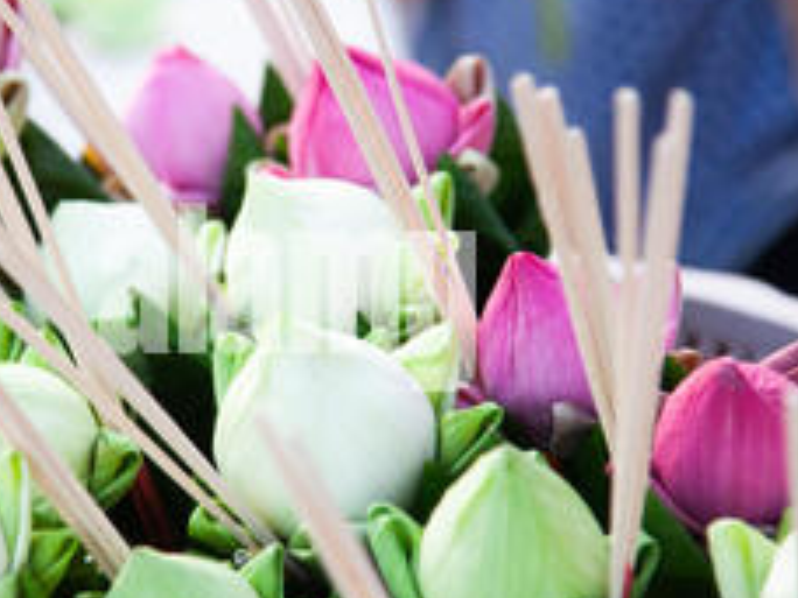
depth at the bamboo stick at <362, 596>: 54.9 centimeters
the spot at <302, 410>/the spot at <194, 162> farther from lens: The spot at <194, 162>
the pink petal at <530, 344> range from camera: 67.6 centimeters
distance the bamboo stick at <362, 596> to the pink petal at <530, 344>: 14.8 centimeters
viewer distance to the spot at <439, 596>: 60.8 centimeters
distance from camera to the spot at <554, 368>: 67.8 centimeters
